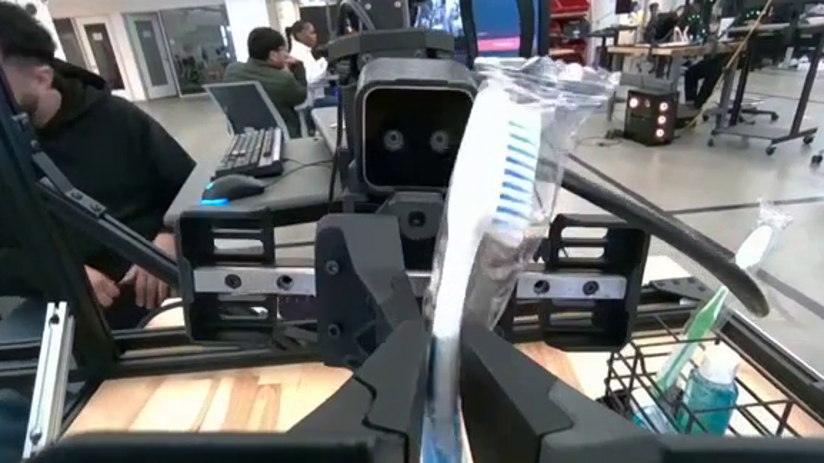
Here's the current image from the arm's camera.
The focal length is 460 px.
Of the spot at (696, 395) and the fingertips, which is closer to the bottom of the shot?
the spot at (696, 395)
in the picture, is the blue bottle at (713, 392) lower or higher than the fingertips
lower
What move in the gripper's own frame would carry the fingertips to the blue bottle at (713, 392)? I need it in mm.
227 millimetres right, 161 millimetres down, 192 millimetres forward
